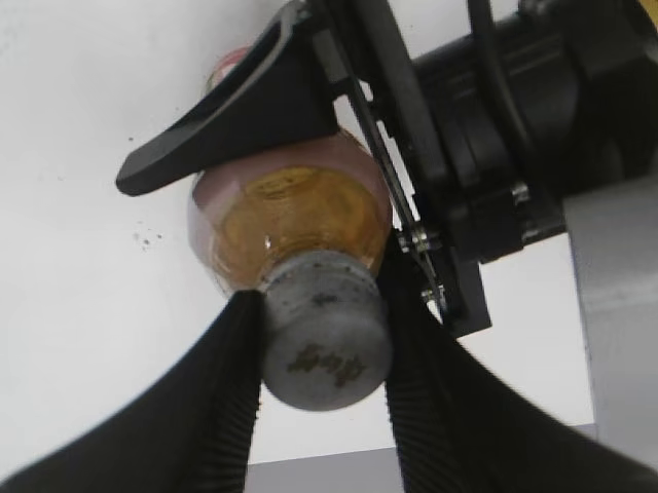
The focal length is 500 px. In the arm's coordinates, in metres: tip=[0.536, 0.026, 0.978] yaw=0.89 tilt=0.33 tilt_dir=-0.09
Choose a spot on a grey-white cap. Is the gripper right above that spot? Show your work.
Grey-white cap: pixel (327, 344)
Spot straight below the gripper: (326, 333)
Offset right in the picture ≈ -0.003 m
Offset up in the picture ≈ 0.015 m (as if seen from straight overhead; perspective puts the point's pixel below the landing spot)
Picture right, in the arm's axes = (cos(yaw), sin(yaw)) = (cos(0.89), sin(0.89)) = (0.629, 0.777)
Picture up, in the arm's axes = (-sin(yaw), cos(yaw)) = (-0.777, 0.629)
Move = offset right × picture right + offset up × picture up = -0.003 × (0.629, 0.777) + 0.015 × (-0.777, 0.629) = (-0.014, 0.007) m
New position = tip + move = (0.536, 0.026) + (-0.014, 0.007) = (0.522, 0.033) m
Length of the move = √((-0.014)² + 0.007²) = 0.016 m
Lined up (within 0.02 m)? 0.016 < 0.02, so yes
